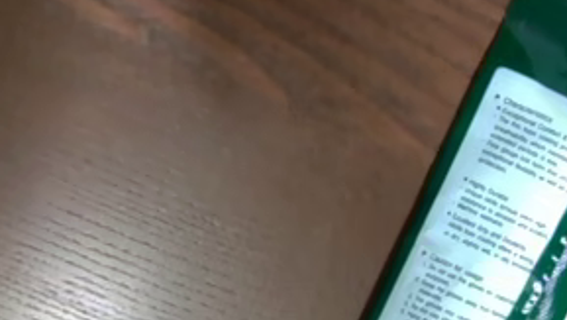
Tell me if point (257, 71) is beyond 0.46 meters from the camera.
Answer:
no
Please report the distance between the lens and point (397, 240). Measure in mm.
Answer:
approximately 259 millimeters
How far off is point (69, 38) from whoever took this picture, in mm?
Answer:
approximately 240 millimeters
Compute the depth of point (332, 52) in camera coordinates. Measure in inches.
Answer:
approximately 9.9 inches
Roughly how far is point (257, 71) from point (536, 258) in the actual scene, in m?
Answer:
approximately 0.133 meters
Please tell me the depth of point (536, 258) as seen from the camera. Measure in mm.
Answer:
approximately 253 millimeters
